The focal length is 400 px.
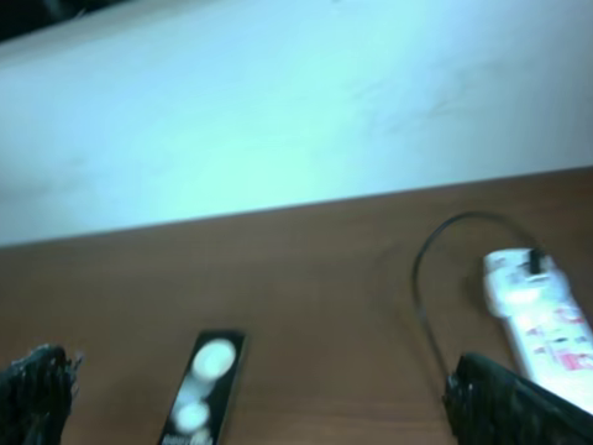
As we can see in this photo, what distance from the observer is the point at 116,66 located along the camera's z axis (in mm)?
634

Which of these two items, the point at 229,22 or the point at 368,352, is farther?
the point at 229,22

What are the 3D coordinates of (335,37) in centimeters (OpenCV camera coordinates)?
(5.6, -26.8, 58.5)

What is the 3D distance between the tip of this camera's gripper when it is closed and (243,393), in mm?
410

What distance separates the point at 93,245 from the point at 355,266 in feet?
1.823

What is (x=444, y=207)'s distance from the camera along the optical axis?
661mm

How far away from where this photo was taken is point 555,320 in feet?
1.416

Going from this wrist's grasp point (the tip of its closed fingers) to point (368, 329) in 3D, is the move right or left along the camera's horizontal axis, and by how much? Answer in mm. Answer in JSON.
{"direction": "right", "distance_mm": 96}

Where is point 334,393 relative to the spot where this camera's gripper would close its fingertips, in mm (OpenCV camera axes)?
(49, 153, 350)

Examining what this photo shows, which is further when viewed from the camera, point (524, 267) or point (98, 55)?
point (98, 55)

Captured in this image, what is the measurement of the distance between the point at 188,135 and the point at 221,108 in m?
0.084

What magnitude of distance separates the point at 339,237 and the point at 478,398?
22.42 inches

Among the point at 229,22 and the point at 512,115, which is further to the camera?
the point at 512,115

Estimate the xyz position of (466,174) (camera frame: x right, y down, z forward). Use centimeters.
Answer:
(28.5, -8.0, 69.9)

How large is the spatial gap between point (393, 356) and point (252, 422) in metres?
0.174

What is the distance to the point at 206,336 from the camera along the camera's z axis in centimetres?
54.2

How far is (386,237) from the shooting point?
2.071 feet

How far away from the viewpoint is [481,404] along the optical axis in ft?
0.283

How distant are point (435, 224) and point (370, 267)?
0.131 m

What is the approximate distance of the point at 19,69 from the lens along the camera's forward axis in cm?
64.8

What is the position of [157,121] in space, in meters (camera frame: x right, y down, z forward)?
(-0.245, -0.177, 0.688)

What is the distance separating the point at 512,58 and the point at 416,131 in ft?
0.517

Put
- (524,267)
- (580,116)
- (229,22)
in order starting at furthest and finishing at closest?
(580,116)
(229,22)
(524,267)

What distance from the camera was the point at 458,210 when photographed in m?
0.644

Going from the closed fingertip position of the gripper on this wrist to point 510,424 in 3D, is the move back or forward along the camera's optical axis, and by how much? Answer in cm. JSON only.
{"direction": "back", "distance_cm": 1.7}

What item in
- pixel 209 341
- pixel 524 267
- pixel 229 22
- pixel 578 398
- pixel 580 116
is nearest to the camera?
pixel 578 398

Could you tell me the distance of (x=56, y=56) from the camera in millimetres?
629
